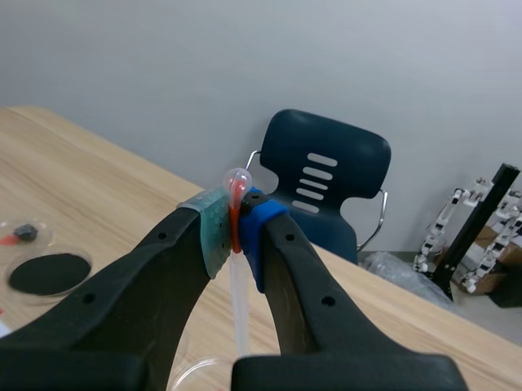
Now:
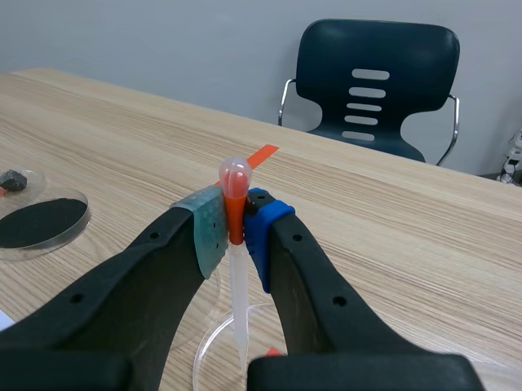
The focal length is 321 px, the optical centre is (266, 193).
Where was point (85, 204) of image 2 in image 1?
[87, 263]
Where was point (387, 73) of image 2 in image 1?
[336, 162]
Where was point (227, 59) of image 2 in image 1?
[205, 123]
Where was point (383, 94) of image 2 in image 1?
[330, 177]
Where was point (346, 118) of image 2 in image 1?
[297, 190]
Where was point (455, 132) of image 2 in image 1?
[381, 220]
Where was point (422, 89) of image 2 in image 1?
[360, 180]
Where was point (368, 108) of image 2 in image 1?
[317, 186]
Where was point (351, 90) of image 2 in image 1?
[304, 168]
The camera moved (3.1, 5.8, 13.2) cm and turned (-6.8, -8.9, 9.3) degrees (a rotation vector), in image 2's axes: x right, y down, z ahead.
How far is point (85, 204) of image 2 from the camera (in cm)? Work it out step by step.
In image 1: (87, 263)
Lens distortion: small
Without the rotation = (87, 263) rotated by (6.8, 8.9, -9.3) degrees = (160, 242)
Shift in x = 160 - 85 = 75 px
Pixels from centre = 160 - 266 = -106 px
Depth = (focal length · move right - pixels from centre · move ahead) / shift = (321 · 3.1 - (-106) · 13.2) / 75 = (995.1 - (-1399.2)) / 75 = 2394.3 / 75 = 31.9 cm
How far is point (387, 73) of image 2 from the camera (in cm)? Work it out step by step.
In image 1: (336, 162)
Lens distortion: small
Without the rotation = (336, 162) rotated by (6.8, 8.9, -9.3) degrees = (383, 105)
Shift in y = 105 - 73 = 32 px
Pixels from centre = 105 - 193 = -88 px
Depth = (focal length · move down - pixels from centre · move ahead) / shift = (321 · 5.8 - (-88) · 13.2) / 32 = (1861.8 - (-1161.6)) / 32 = 3023.4 / 32 = 94.5 cm
